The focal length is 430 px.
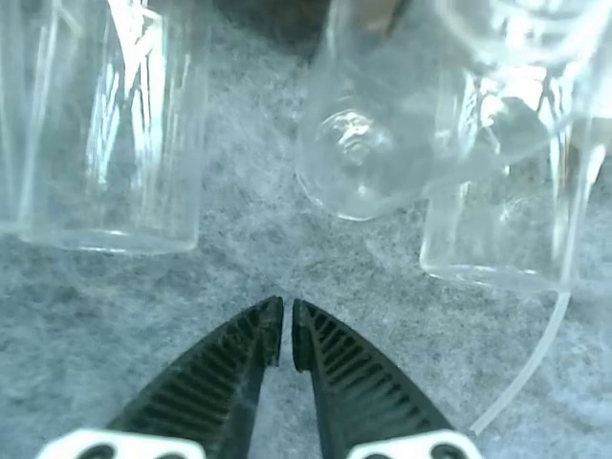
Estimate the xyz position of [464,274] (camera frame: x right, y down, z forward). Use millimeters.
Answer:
(49, 15, 145)

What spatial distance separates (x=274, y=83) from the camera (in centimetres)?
14.2

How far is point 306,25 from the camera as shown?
0.480 ft

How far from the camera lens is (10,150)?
5.08 inches

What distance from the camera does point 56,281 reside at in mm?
127

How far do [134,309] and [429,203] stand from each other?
0.100 metres

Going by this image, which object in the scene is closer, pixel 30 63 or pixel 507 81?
pixel 30 63

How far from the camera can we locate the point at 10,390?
0.122m

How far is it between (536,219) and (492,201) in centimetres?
1.7

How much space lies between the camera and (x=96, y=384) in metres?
0.126

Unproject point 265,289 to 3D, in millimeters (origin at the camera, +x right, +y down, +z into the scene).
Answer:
(-16, 19, 135)

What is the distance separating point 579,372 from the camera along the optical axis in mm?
147

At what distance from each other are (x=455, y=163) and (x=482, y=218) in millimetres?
21

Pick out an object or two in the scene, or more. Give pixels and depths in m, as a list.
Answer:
- bottles [106, 125]: 0.134 m
- thin tube [526, 374]: 0.144 m

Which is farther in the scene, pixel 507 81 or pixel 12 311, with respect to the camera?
pixel 507 81

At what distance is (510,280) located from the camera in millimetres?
147

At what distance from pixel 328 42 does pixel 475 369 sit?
0.120 m
